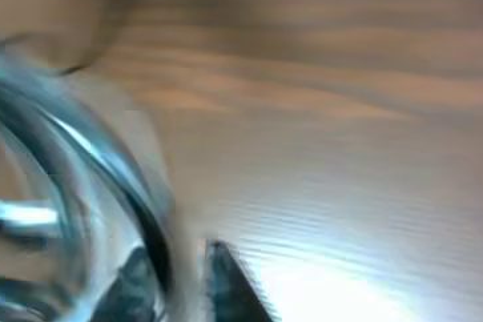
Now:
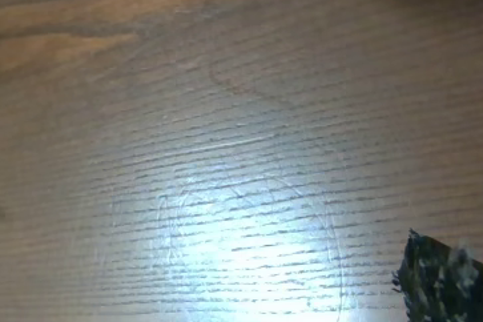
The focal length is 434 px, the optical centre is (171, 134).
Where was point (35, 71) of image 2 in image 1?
[295, 117]
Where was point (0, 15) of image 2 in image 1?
[281, 67]
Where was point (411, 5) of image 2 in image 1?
out of view
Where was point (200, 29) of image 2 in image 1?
[465, 124]
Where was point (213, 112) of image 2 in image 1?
[455, 196]
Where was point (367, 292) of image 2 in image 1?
out of view
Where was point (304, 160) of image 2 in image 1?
out of view
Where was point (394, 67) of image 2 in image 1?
out of view
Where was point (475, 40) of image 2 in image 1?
out of view
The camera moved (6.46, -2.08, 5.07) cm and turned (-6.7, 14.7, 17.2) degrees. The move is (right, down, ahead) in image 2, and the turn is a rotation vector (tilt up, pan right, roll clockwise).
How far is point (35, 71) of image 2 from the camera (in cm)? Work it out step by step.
Match in image 1: (295, 117)
Lens distortion: small
With the camera's turn undone = (295, 117) rotated by (6.7, -14.7, -17.2) degrees = (165, 49)
Shift in x = 165 − 35 = 130 px
Pixels from centre = 165 − 171 = -6 px
Depth = (focal length × move right − pixels from centre × move ahead) ÷ shift = (434 × 6.46 − (-6) × 5.07) ÷ 130 = (2803.64 − (-30.42)) ÷ 130 = 2834.06 ÷ 130 = 21.8 cm
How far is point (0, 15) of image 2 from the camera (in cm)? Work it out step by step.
Match in image 1: (281, 67)
Lens distortion: small
With the camera's turn undone = (281, 67) rotated by (6.7, -14.7, -17.2) degrees = (138, 3)
Shift in x = 138 − 0 = 138 px
Pixels from centre = 138 − 171 = -33 px
Depth = (focal length × move right − pixels from centre × move ahead) ÷ shift = (434 × 6.46 − (-33) × 5.07) ÷ 138 = (2803.64 − (-167.31)) ÷ 138 = 2970.95 ÷ 138 = 21.5 cm
